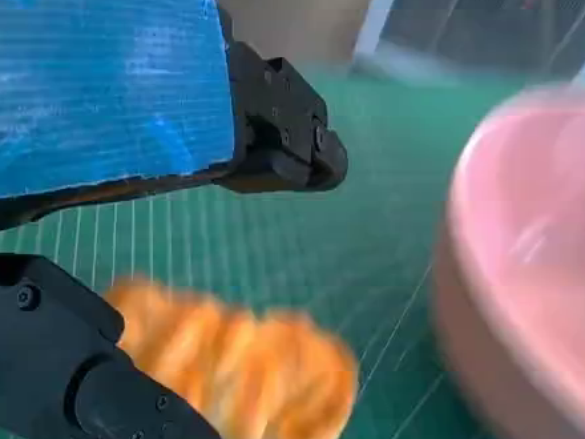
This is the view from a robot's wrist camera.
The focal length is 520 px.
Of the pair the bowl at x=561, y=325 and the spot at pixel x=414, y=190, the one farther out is the spot at pixel x=414, y=190.
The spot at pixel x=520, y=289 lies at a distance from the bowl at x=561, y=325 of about 2.7 cm.
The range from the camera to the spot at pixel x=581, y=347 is 27.8 cm.
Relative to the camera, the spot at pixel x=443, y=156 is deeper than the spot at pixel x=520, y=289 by 7.3 cm.
